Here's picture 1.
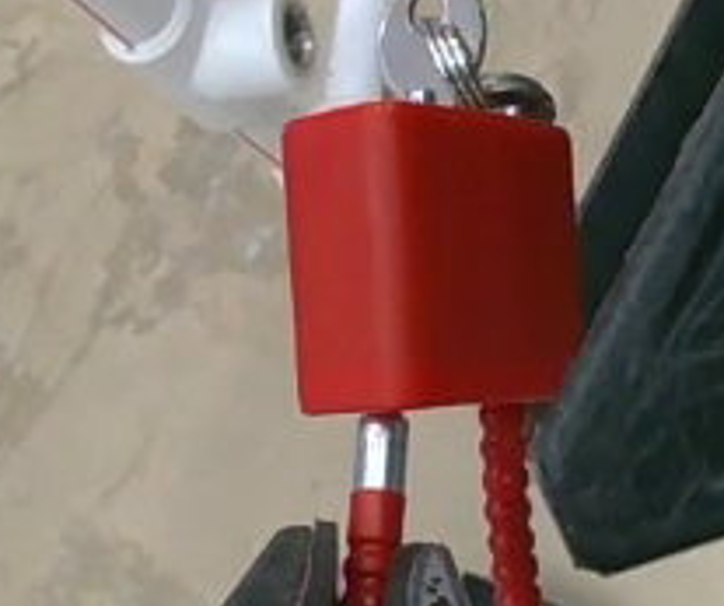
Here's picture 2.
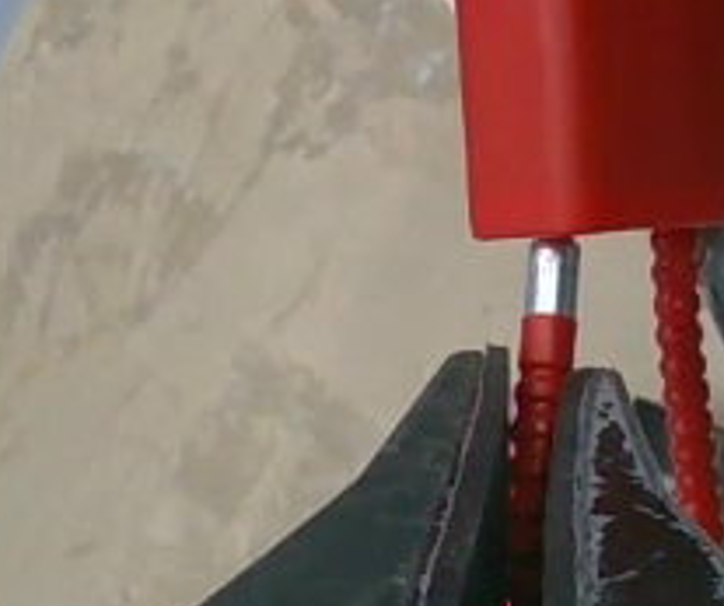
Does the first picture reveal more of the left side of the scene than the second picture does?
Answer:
No
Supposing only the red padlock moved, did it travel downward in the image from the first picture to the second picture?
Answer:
No
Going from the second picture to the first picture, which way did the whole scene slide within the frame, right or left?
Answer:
Left
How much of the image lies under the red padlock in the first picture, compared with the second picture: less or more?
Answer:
Less
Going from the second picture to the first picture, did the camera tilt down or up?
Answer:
Up
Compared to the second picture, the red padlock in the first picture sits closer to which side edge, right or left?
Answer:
Left
